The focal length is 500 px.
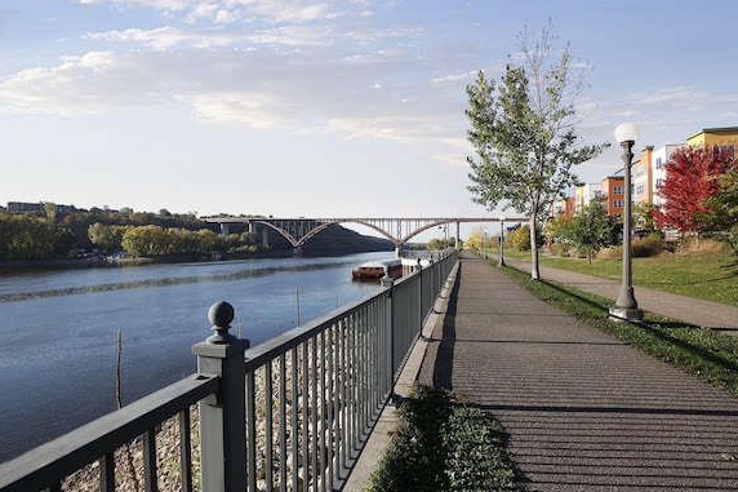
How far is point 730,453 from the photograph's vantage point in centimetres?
392

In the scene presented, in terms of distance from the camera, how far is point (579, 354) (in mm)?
7464

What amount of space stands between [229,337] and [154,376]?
13516mm

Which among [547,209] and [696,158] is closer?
[547,209]

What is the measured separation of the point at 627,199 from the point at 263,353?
33.4 ft

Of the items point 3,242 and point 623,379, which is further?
point 3,242

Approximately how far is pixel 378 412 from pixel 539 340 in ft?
15.7

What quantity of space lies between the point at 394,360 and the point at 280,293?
102 feet

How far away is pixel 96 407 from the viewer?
456 inches

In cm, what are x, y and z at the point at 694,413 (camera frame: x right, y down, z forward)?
(309, 160, 484)

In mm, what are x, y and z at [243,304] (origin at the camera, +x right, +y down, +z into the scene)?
(-7569, 3501, 29936)

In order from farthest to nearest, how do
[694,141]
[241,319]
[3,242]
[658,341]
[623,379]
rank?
[3,242] → [694,141] → [241,319] → [658,341] → [623,379]

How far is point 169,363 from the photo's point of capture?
50.2 feet

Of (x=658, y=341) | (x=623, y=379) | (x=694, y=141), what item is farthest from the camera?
(x=694, y=141)

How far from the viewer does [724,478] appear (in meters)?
3.53

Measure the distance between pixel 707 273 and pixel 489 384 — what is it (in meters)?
19.9

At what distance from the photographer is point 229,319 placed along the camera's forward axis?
1.85 m

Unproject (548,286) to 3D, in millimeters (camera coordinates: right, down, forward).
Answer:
(6916, 1550, 19502)

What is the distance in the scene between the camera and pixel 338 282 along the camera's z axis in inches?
1871

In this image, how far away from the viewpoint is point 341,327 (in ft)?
12.2

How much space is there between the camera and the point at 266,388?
7.67 feet

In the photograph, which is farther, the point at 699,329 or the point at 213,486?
the point at 699,329

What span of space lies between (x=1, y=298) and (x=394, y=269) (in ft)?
104
